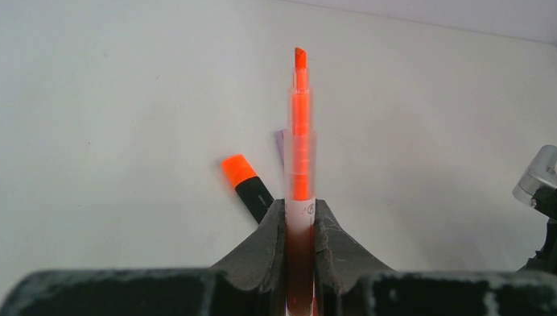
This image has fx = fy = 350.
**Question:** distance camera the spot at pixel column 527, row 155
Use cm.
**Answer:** 47.6 cm

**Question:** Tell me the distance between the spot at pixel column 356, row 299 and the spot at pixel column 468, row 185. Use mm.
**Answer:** 435 mm

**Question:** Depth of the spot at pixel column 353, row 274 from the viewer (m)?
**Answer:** 0.072 m

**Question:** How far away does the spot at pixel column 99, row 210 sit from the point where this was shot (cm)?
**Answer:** 30.7 cm

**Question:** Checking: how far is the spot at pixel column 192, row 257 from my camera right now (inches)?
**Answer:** 11.6 in

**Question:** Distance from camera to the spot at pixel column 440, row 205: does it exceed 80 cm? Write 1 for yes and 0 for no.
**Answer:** 0

